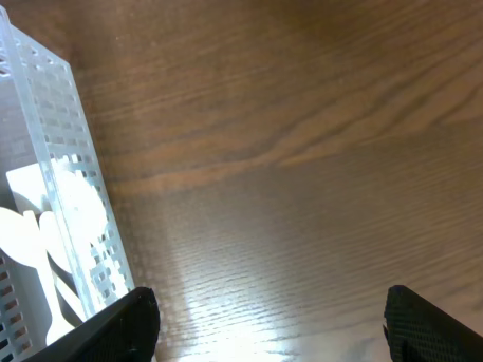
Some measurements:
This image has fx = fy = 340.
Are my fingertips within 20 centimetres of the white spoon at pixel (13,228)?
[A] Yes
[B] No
B
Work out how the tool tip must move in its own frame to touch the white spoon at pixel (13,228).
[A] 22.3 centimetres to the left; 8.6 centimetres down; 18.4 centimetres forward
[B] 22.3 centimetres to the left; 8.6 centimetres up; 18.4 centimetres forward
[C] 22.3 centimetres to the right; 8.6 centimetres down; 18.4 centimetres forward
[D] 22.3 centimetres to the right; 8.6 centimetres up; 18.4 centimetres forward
A
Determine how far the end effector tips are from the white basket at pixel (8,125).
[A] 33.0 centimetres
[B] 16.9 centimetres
A
